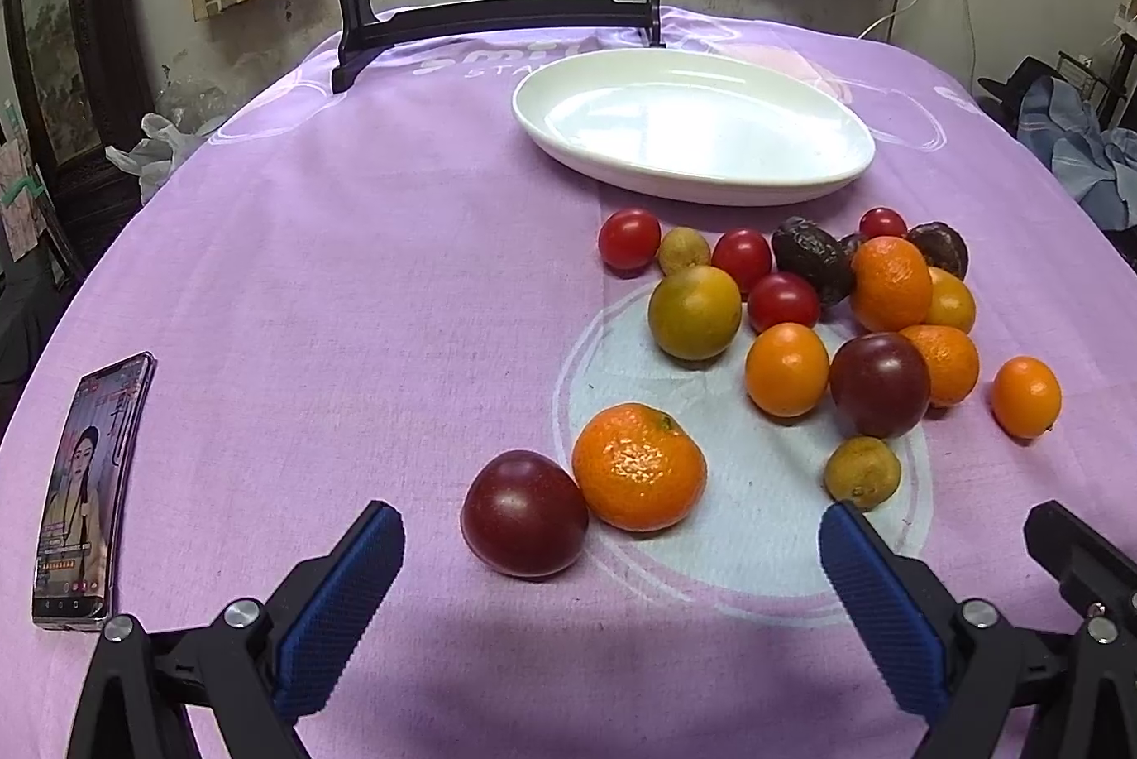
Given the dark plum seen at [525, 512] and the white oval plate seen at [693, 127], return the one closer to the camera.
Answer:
the dark plum
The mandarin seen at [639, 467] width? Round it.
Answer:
about 4cm
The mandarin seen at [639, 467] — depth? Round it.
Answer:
about 15cm
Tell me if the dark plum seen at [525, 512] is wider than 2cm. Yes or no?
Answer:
yes
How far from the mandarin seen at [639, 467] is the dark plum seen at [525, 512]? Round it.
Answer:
about 4cm
